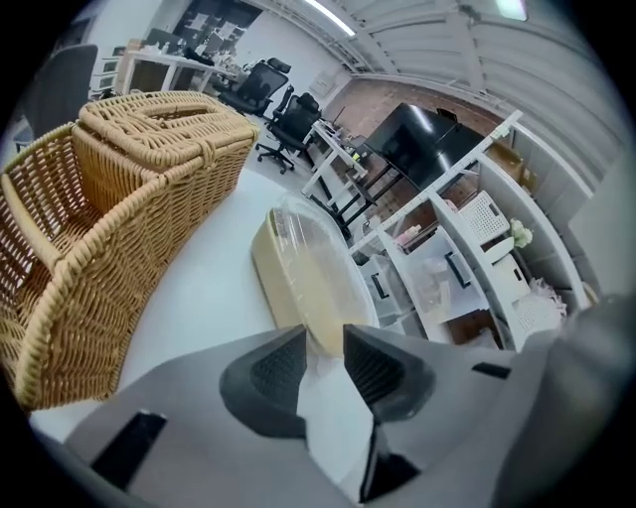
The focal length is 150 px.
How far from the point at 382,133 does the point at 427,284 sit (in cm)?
164.4

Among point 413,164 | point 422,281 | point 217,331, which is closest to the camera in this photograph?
point 217,331

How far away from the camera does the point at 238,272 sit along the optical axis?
15.2 centimetres

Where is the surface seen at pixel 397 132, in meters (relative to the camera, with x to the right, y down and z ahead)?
(0.778, -1.233, 1.167)

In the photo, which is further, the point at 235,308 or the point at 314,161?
the point at 314,161

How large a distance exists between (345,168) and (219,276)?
8.426ft

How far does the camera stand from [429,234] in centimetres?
125.3

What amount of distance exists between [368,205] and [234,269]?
1.56 meters

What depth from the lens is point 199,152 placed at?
0.07 m

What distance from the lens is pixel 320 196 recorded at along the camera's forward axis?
7.218 feet

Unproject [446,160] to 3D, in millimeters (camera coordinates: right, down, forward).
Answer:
(956, -716, 827)

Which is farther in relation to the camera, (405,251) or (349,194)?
(349,194)

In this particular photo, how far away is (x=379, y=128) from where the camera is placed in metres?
1.36

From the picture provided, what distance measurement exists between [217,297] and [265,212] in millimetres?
152

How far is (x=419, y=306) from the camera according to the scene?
0.64 metres

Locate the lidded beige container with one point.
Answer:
(309,289)

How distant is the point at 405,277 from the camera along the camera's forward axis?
72.1 cm

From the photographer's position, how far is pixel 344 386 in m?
0.16
